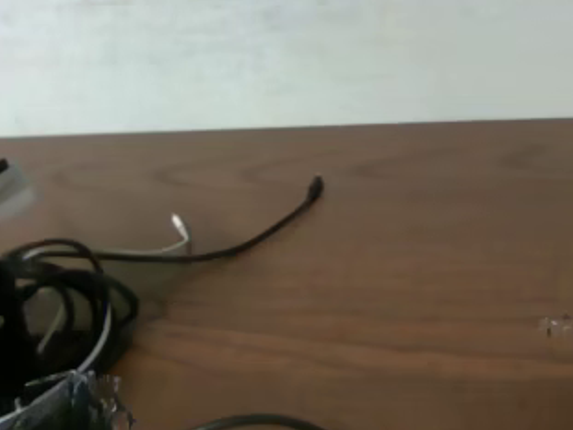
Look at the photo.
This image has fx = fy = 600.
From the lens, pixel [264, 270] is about 42.9 cm away.
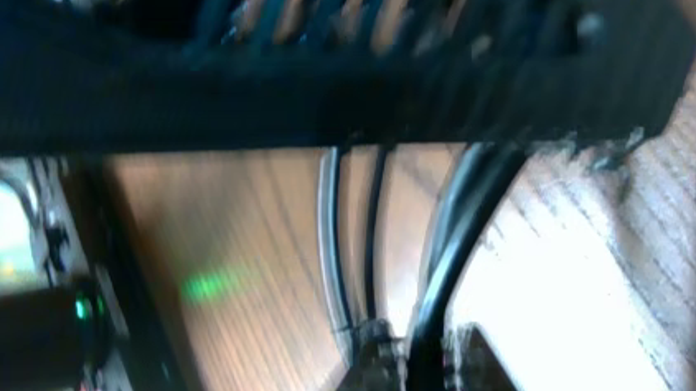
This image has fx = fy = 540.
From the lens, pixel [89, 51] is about 4.5 cm away.
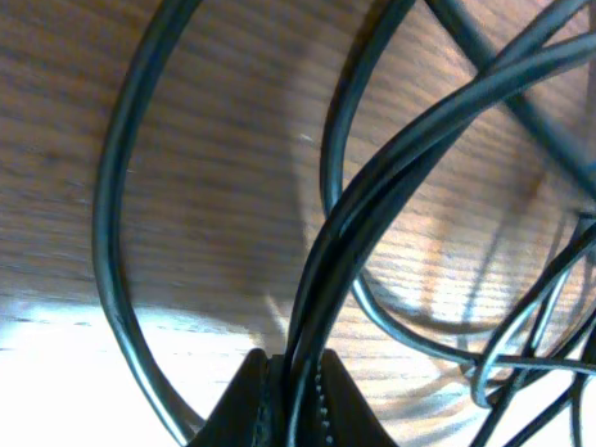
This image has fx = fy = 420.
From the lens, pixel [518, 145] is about 12.6 cm away.
